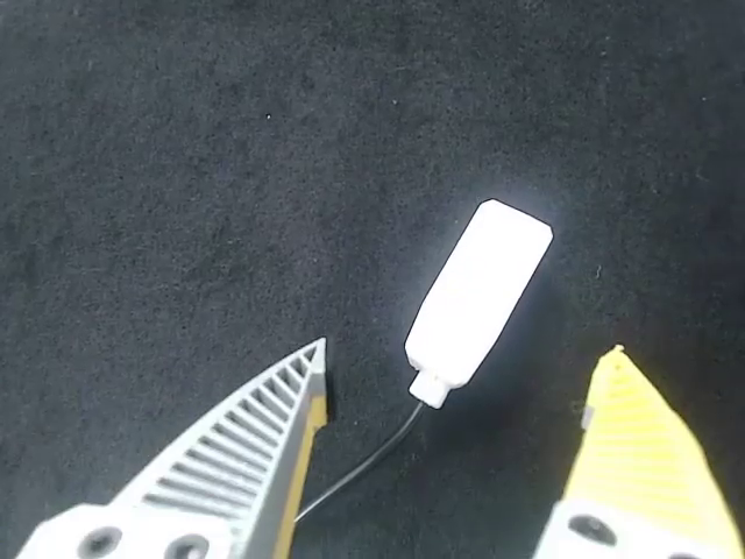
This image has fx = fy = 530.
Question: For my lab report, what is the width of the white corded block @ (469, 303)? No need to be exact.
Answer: 2 centimeters

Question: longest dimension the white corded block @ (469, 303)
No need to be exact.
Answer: 6 centimeters

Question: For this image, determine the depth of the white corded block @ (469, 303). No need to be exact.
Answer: 13 centimeters

